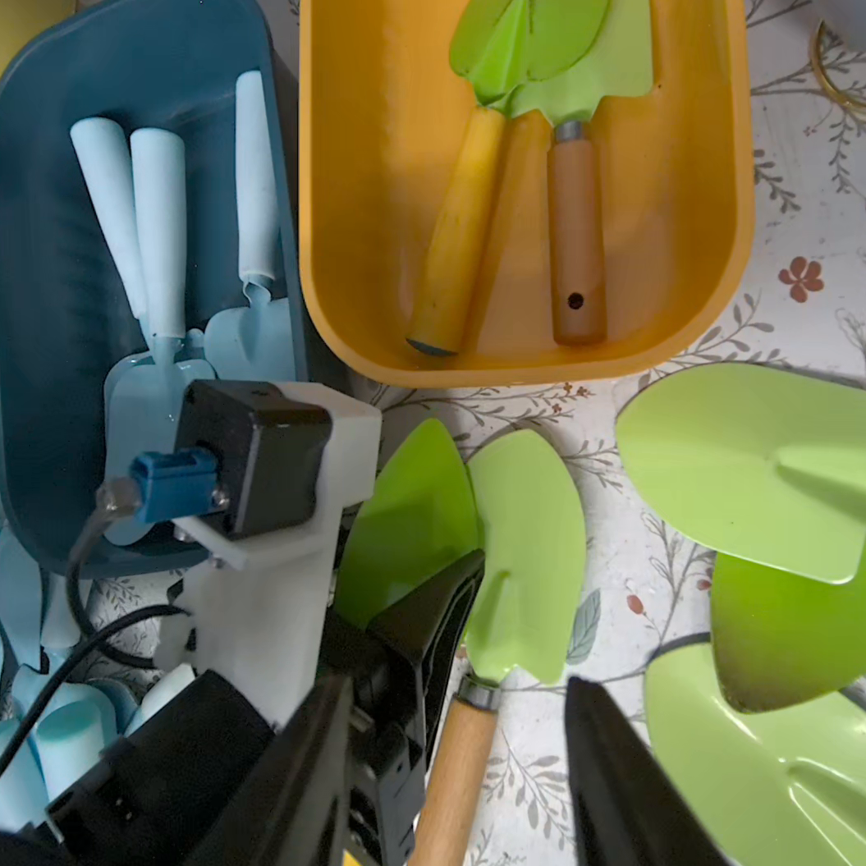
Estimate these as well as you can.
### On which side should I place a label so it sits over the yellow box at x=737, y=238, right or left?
right

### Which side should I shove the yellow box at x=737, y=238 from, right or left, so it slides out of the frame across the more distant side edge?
right

